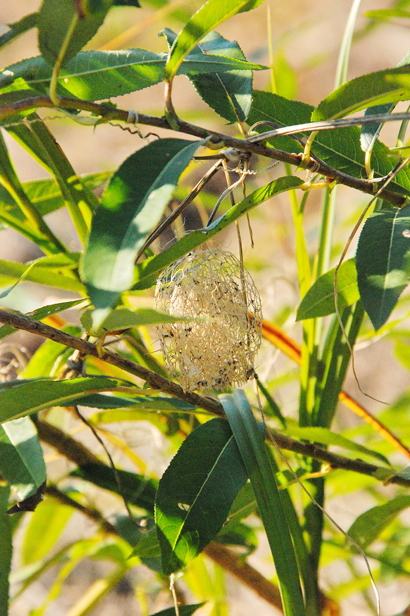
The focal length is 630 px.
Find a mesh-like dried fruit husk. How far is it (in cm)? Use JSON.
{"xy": [219, 326], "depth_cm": 20.8}
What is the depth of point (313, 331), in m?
0.27
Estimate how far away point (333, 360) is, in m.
0.26
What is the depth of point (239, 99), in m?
0.20
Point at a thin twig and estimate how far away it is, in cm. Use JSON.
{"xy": [111, 463], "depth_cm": 24.0}
